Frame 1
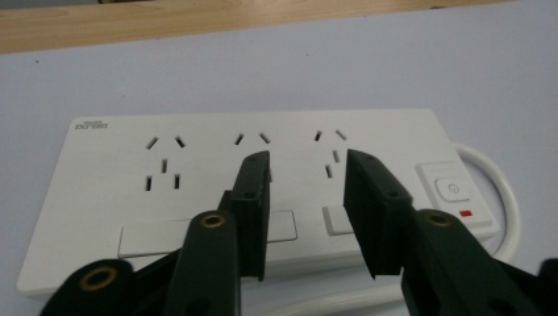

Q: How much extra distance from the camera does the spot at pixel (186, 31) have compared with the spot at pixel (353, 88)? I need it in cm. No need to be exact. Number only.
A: 5
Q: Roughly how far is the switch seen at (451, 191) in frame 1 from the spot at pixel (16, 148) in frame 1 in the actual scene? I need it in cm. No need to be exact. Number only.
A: 24
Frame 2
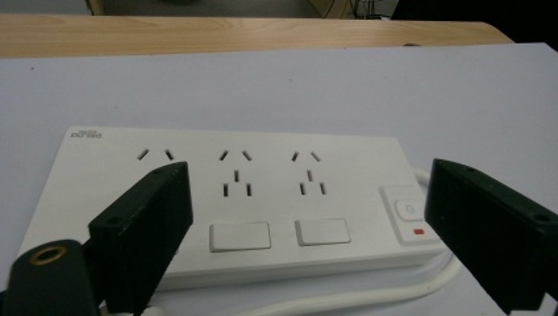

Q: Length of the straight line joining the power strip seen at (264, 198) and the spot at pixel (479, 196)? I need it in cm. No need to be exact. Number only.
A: 10
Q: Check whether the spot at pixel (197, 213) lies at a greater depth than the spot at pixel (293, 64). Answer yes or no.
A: no
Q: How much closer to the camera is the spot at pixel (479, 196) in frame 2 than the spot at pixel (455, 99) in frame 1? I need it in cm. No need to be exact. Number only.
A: 16
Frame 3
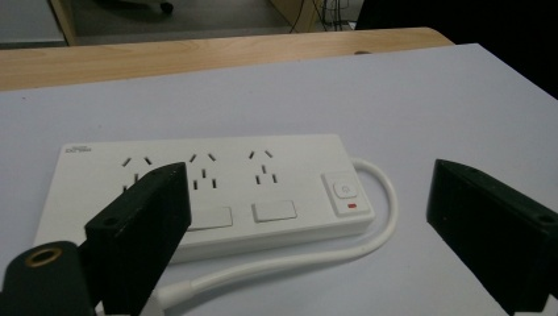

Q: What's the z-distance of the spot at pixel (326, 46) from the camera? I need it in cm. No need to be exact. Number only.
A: 44
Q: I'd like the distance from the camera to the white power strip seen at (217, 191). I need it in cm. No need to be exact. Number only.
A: 20
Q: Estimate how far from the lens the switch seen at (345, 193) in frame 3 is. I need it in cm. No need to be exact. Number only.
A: 21
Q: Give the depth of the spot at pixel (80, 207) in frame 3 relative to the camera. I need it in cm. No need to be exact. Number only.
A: 17
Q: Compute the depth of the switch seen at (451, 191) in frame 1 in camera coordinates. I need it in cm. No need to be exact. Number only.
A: 15
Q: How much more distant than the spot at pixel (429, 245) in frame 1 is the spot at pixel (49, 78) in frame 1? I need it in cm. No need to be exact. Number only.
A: 13
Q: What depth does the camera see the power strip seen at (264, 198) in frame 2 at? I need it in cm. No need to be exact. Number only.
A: 16
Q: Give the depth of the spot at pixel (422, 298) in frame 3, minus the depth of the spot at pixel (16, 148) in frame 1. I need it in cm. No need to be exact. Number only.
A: 4
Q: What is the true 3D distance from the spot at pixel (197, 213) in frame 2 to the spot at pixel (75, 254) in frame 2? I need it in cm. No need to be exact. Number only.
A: 9
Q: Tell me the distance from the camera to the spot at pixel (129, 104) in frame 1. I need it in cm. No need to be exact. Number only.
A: 19
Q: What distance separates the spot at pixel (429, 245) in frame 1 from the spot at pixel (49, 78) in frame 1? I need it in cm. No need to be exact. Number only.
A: 24
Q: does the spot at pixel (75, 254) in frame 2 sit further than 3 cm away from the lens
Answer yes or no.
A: yes
